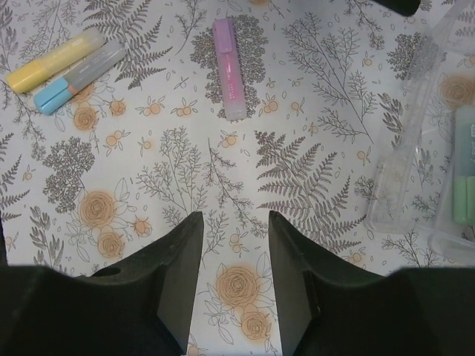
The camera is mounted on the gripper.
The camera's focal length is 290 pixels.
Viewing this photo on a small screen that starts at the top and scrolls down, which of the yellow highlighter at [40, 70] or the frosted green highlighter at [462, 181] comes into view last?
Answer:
the frosted green highlighter
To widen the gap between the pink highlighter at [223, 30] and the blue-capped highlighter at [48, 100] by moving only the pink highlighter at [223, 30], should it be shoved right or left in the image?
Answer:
right
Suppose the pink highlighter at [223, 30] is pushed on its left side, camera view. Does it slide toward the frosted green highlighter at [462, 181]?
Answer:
yes
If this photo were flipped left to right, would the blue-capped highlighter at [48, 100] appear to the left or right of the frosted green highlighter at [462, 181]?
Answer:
right
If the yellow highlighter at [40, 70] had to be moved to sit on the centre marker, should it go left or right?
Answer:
right
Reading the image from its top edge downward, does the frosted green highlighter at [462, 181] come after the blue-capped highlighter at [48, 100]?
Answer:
yes
